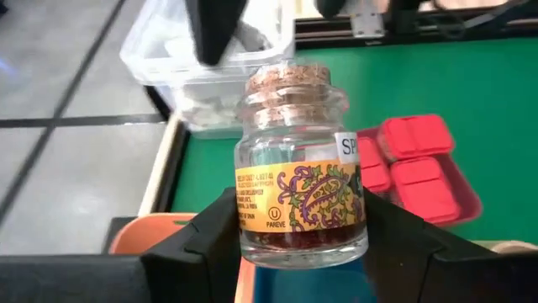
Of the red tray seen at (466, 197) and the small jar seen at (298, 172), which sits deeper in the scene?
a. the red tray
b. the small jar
a.
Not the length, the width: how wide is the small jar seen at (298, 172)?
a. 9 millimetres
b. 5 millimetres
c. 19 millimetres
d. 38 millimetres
d.
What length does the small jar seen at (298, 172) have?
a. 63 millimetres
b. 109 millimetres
a.
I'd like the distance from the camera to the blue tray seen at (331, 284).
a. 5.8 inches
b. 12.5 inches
b.
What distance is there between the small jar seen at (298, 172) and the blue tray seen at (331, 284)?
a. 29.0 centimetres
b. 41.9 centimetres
a.
